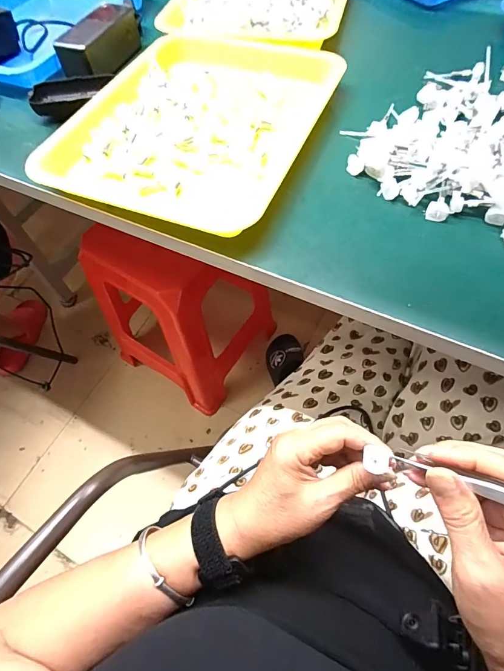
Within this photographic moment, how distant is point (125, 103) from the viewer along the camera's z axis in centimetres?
44.3

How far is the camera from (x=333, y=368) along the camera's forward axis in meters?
0.520

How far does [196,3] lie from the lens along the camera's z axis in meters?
0.580

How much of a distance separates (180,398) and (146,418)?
0.110 m

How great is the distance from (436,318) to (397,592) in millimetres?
227

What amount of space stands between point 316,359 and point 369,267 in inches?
9.30

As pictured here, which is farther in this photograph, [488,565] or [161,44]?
[161,44]

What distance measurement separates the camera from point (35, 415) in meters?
1.047

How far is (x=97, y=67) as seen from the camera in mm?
501

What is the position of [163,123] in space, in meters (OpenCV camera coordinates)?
(-0.104, -0.249, 0.433)

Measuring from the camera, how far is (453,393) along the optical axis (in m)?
0.456

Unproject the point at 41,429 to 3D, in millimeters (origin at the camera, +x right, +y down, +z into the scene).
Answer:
(-598, 268, 1026)

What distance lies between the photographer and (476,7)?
55.3 centimetres

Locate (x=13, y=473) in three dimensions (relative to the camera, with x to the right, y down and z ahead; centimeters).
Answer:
(-65.2, 37.7, 98.4)

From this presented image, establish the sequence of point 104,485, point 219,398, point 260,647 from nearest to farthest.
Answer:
point 260,647
point 104,485
point 219,398

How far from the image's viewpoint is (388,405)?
19.72 inches

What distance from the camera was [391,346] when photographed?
53.3 cm

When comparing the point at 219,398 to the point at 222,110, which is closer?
the point at 222,110

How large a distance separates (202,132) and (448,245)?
0.292 meters

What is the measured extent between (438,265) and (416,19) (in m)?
0.471

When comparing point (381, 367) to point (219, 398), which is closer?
point (381, 367)

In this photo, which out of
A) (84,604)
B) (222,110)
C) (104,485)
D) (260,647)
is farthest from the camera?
(222,110)

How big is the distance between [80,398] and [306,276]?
0.951m
